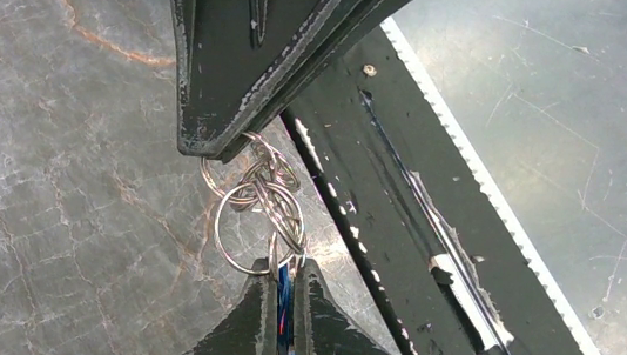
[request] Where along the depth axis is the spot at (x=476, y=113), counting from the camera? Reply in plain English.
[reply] The spot at (x=476, y=113) sits about 42 cm away.
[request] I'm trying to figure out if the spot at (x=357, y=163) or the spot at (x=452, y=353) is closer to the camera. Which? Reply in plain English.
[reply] The spot at (x=452, y=353) sits closer.
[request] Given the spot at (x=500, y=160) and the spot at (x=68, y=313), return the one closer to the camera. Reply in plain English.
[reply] The closer one is the spot at (x=68, y=313).
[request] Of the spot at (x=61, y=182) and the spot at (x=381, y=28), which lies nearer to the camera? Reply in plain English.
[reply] The spot at (x=61, y=182) is in front.
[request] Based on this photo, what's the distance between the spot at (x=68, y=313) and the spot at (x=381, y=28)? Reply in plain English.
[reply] Somewhere around 32 cm.
